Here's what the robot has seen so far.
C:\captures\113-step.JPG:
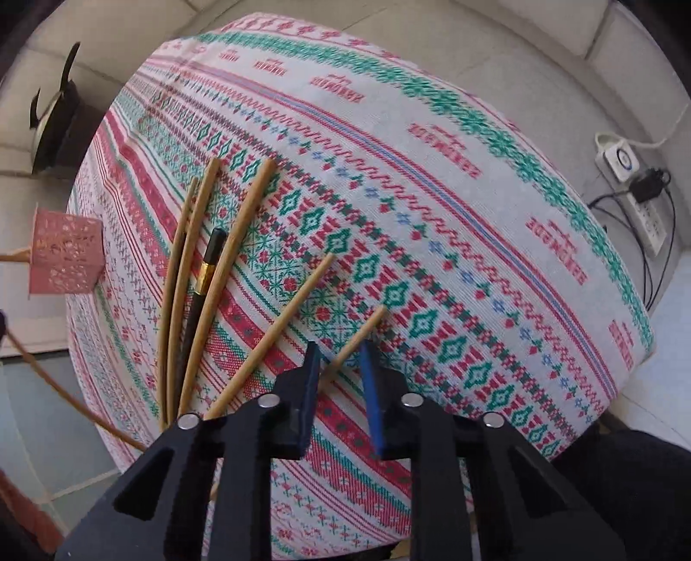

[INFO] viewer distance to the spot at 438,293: 111 mm
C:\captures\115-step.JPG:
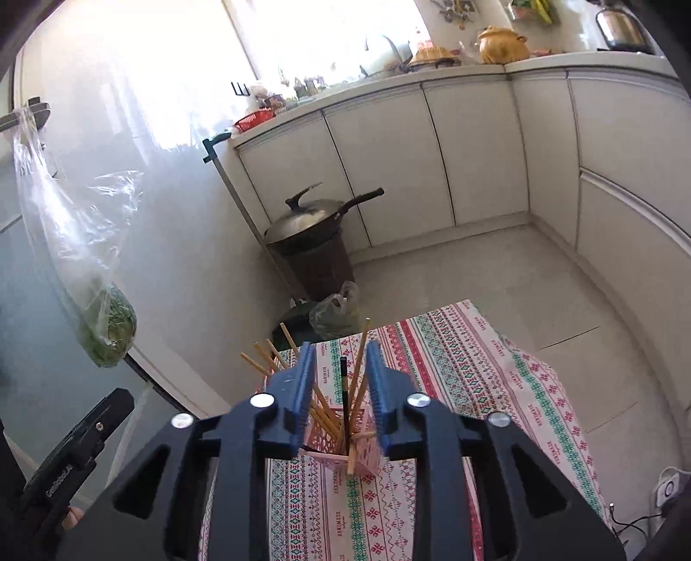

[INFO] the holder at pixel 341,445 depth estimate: 306 mm
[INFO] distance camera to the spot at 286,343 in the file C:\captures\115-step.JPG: 975 mm
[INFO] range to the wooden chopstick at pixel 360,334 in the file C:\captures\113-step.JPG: 121 mm
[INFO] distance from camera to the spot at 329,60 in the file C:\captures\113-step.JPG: 125 mm
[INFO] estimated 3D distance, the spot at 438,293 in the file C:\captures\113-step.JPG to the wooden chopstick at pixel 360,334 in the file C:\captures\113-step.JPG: 40 mm
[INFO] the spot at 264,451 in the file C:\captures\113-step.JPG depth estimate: 60 mm
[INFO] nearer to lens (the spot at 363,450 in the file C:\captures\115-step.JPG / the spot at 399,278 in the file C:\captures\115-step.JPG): the spot at 363,450 in the file C:\captures\115-step.JPG
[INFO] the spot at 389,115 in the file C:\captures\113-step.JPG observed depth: 114 mm
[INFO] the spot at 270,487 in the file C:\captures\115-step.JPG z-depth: 331 mm
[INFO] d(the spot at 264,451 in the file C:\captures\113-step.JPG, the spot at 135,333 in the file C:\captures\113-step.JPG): 209 mm
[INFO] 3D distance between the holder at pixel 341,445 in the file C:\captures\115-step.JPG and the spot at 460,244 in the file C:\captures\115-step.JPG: 1102 mm
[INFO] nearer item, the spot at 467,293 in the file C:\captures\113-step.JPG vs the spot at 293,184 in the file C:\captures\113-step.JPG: the spot at 467,293 in the file C:\captures\113-step.JPG
